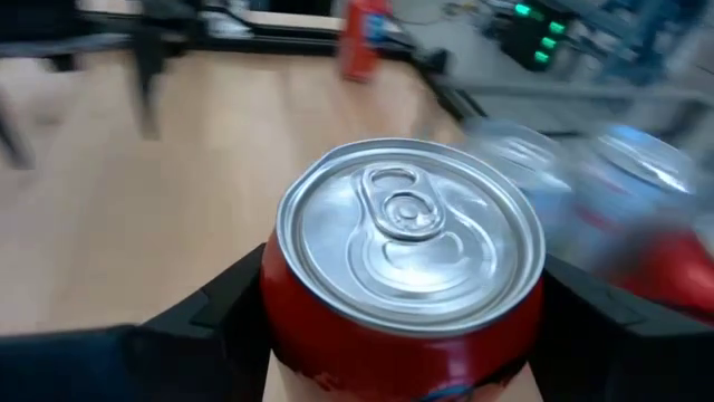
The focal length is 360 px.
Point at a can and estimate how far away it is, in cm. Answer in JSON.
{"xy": [405, 255], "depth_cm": 7.3}
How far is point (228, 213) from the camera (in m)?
0.33
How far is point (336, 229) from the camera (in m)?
0.08
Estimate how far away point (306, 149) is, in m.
0.41
